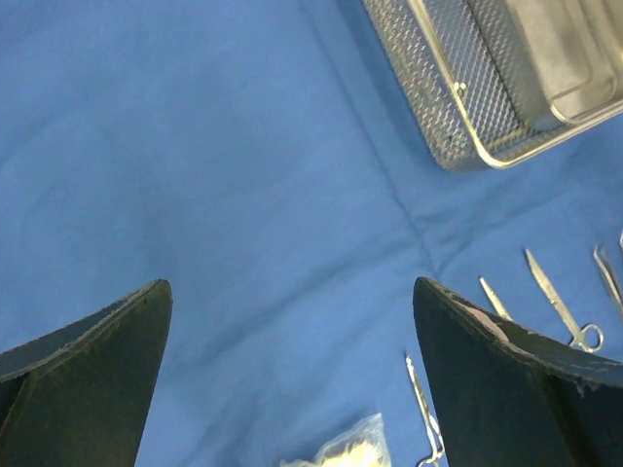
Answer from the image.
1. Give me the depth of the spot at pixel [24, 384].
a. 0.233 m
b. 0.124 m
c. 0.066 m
c. 0.066 m
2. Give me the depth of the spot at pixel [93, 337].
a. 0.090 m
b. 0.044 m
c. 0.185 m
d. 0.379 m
a. 0.090 m
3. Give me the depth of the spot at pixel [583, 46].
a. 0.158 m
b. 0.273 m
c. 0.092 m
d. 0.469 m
d. 0.469 m
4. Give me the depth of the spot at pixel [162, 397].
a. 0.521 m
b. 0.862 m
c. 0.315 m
c. 0.315 m
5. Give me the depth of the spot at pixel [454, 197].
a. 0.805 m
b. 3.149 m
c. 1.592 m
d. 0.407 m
d. 0.407 m
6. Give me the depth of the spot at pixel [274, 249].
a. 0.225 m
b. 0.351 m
b. 0.351 m
